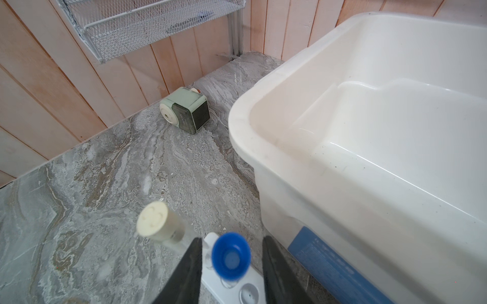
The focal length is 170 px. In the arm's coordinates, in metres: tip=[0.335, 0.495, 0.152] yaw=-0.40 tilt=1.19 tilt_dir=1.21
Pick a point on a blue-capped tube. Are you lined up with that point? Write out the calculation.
Blue-capped tube: at (231, 256)
Where the gripper would land if it went straight down: (229, 245)
Offset right in the picture ≈ 0.003 m
Offset up in the picture ≈ -0.009 m
Picture right, in the arm's axes = (cos(yaw), sin(yaw)) = (cos(-0.40), sin(-0.40)) = (0.921, -0.389)
Picture up, in the arm's axes = (-sin(yaw), cos(yaw)) = (0.389, 0.921)
Move = offset right × picture right + offset up × picture up = 0.003 × (0.921, -0.389) + (-0.009) × (0.389, 0.921) = (-0.001, -0.009) m
New position = tip + move = (0.335, 0.495) + (-0.001, -0.009) = (0.334, 0.486) m
Distance to move = √((-0.001)² + (-0.009)²) = 0.009 m
Lined up (within 0.02 m)? 0.009 < 0.02, so yes
